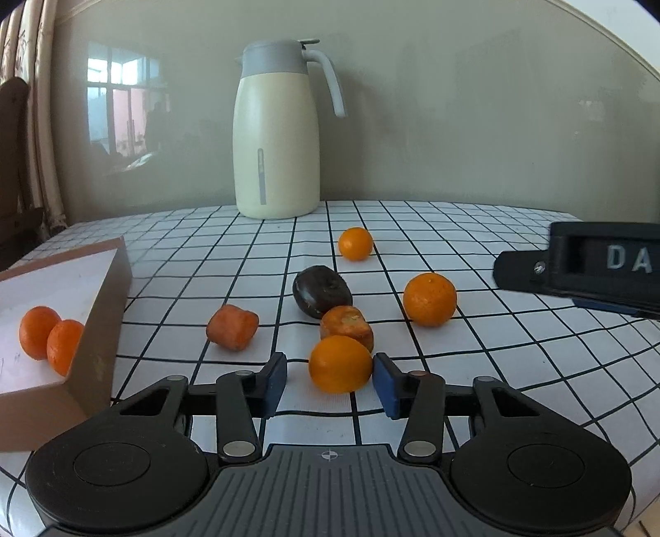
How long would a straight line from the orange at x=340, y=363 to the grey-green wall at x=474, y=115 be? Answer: 58.2 cm
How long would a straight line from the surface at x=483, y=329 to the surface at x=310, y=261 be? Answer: 17.9 cm
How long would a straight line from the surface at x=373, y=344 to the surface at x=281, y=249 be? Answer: 18.5 cm
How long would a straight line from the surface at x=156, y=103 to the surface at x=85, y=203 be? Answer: 29.0 cm
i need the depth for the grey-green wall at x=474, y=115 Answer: 49.2 cm
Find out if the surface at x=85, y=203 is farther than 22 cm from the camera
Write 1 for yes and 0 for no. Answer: 1
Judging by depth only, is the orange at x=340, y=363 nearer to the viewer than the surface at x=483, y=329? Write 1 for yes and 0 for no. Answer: 1
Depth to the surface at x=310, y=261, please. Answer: 31.3 cm
